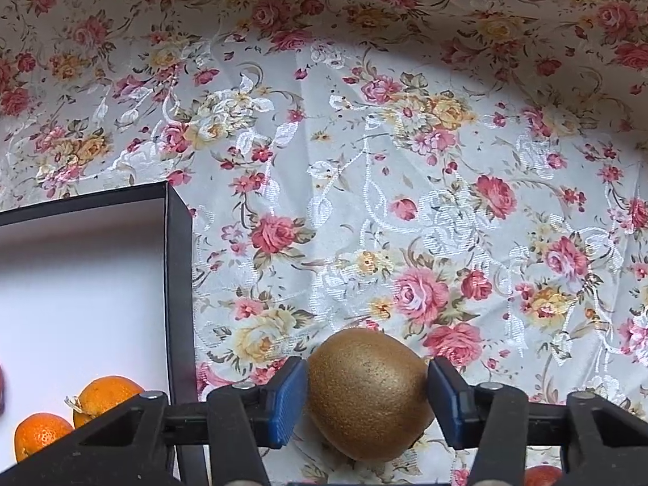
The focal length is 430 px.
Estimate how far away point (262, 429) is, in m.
0.10
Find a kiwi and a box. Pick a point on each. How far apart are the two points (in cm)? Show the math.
Kiwi: pixel (367, 403), depth ≈ 13.8 cm
Box: pixel (76, 290), depth ≈ 18.6 cm
Gap across the image ≈ 15.8 cm
Depth gap = 18.6 - 13.8 = 4.8 cm
Distance = √(gap across the image² + depth gap²) = √(15.8² + 4.8²) = 16.5 cm
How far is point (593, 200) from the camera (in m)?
0.23
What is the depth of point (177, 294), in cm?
16.5
